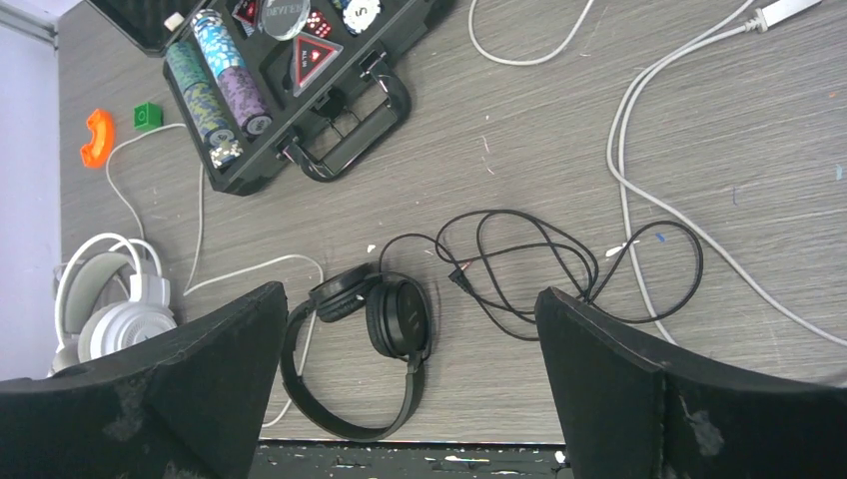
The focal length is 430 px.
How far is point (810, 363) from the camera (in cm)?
28.8
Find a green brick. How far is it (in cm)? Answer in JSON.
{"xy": [148, 112], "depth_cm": 58.9}
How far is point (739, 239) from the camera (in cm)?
30.9
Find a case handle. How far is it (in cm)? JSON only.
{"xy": [325, 170], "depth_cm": 44.8}
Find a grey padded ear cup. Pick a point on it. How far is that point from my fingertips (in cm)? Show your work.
Where the fingertips would meet: pixel (409, 297), depth ≈ 14.9 cm
Grey padded ear cup: pixel (375, 313), depth ≈ 35.9 cm
Forward = object depth - fingertip depth = 35.9 - 14.9 = 21.0 cm
Right of the fingertips ≈ -3.3 cm
Down from the fingertips ≈ 3.9 cm
Distance = √(forward² + right² + down²) = √(21.0² + (-3.3)² + 3.9²) = 21.6 cm
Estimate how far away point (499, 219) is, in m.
0.39
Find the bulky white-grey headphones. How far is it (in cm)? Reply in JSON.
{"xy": [101, 331], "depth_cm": 47.7}
